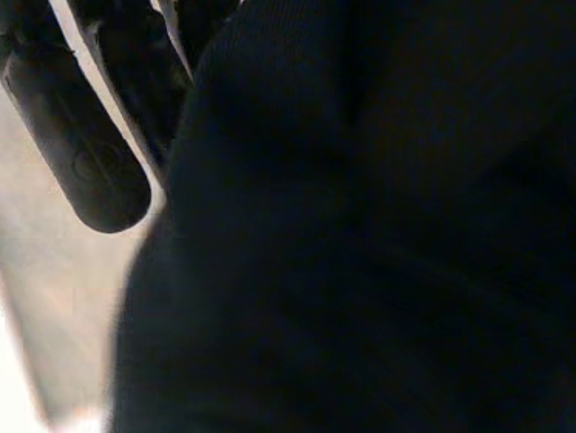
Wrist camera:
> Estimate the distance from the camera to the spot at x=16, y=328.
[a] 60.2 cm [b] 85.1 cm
a
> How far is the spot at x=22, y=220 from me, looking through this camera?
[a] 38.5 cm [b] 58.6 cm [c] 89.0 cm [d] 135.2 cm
b
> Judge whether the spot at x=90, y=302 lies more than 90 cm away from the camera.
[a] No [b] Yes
a
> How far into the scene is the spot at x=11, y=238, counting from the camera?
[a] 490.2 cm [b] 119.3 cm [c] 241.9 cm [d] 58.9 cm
d
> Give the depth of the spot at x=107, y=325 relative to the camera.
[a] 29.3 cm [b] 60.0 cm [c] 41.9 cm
b
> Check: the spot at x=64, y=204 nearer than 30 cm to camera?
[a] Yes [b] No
b
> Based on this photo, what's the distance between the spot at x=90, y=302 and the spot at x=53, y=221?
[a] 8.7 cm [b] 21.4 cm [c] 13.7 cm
a
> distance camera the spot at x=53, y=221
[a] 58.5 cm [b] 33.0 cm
a
